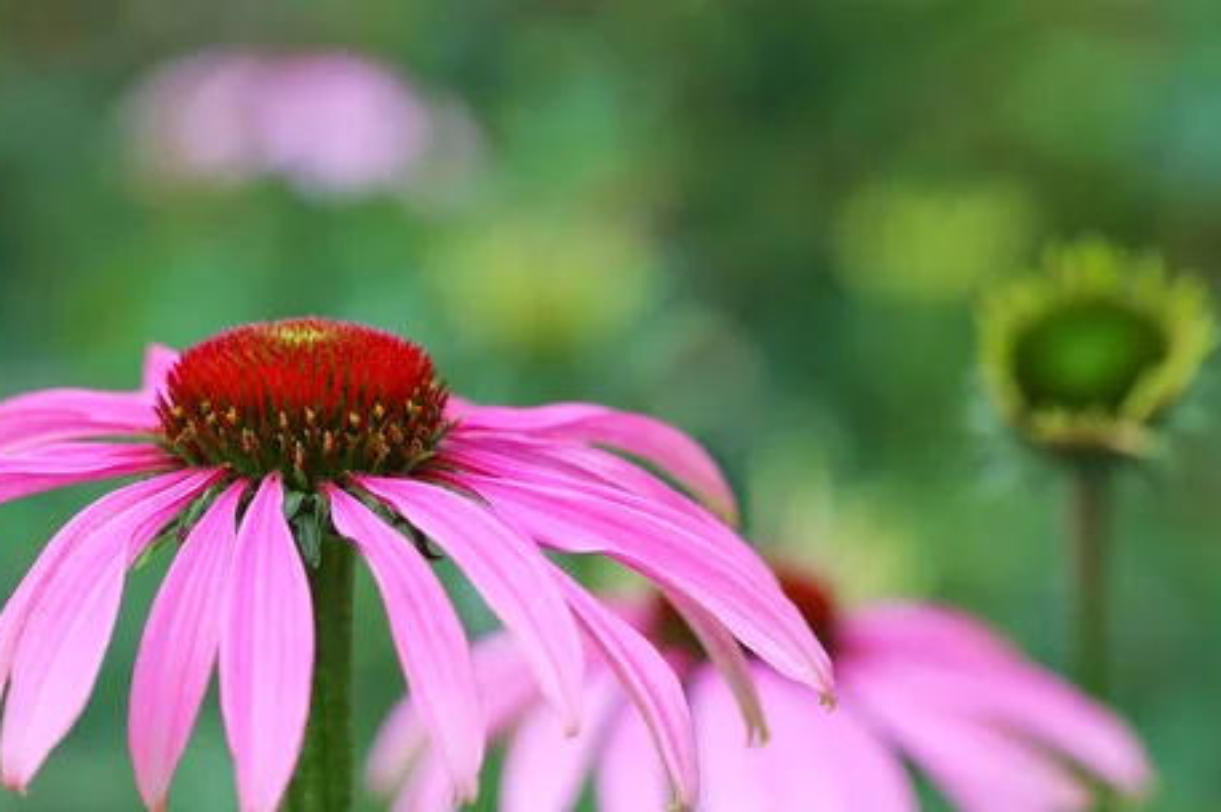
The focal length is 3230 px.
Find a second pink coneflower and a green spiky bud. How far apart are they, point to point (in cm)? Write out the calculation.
Second pink coneflower: pixel (802, 765), depth ≈ 37.2 cm
Green spiky bud: pixel (1094, 351), depth ≈ 39.9 cm
Gap across the image ≈ 6.3 cm
Depth gap = 39.9 - 37.2 = 2.7 cm
Distance = √(gap across the image² + depth gap²) = √(6.3² + 2.7²) = 6.9 cm
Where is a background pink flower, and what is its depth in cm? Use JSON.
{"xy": [295, 124], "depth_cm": 85.4}
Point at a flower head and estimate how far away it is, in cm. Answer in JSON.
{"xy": [257, 530], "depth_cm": 28.8}
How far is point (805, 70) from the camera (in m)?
1.02
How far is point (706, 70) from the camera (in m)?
1.03
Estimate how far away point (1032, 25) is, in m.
1.08
